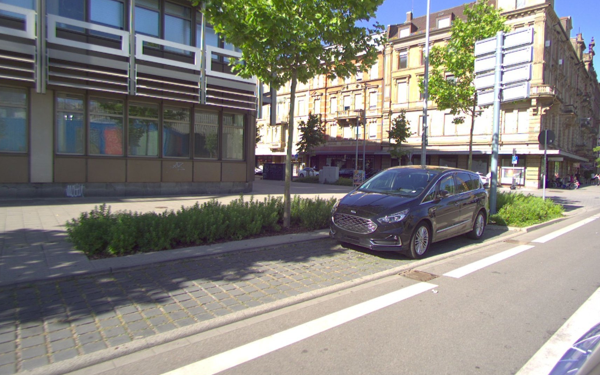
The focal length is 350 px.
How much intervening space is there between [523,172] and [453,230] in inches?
1224

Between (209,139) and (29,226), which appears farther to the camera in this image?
(209,139)

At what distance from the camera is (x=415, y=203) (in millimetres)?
6235

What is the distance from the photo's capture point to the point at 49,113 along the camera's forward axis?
37.8 ft

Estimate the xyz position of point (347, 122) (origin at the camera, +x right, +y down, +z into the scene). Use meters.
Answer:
(6.31, -8.31, 45.95)

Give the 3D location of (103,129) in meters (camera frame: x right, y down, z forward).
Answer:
(-9.79, -2.78, 17.35)

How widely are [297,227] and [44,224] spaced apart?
18.0ft

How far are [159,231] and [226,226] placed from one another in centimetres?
137

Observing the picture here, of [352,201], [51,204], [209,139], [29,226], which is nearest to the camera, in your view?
[352,201]

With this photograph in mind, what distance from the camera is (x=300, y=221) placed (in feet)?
29.0

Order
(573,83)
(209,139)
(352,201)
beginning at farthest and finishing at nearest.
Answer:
(573,83), (209,139), (352,201)

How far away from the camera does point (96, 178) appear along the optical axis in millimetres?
12469

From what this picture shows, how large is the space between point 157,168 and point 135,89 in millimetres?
2980

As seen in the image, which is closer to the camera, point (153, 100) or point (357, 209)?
point (357, 209)

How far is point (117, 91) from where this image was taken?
11.7m

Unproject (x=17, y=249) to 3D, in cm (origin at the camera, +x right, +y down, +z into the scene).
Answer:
(-450, 95, 563)

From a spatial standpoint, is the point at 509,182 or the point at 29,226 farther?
the point at 509,182

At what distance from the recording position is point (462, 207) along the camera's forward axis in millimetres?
7252

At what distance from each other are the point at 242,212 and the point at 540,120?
1338 inches

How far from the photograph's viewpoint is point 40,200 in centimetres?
1098

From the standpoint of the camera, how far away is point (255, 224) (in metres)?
7.16

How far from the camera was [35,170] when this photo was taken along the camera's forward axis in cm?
1141

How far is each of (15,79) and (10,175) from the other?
9.75 ft
